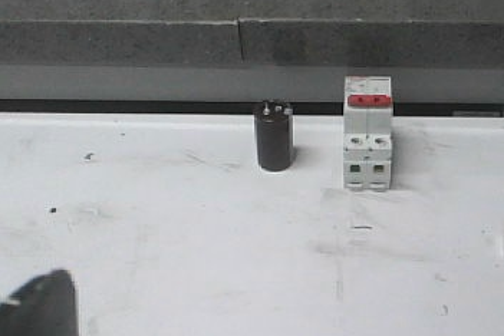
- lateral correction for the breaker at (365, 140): Right.
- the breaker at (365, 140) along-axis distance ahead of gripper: 39 cm.
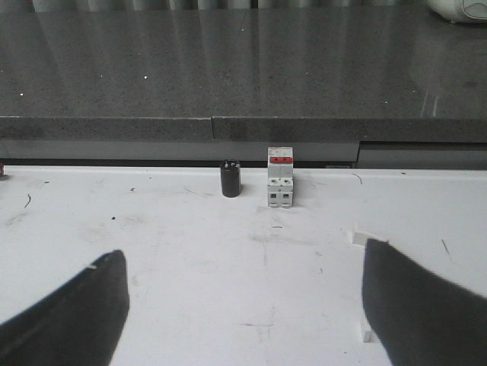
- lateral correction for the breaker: Right.
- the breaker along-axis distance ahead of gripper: 40 cm.
